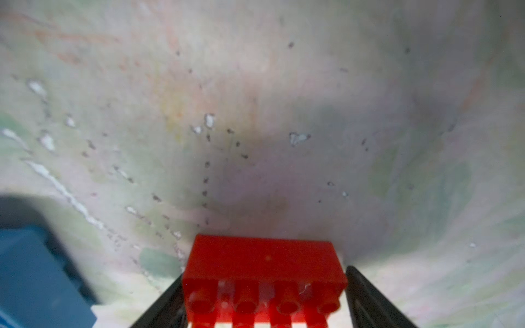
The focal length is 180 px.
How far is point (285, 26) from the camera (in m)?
0.048
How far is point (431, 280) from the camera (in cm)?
11.0
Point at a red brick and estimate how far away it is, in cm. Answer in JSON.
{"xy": [264, 256], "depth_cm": 7.9}
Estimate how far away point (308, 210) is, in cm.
7.9
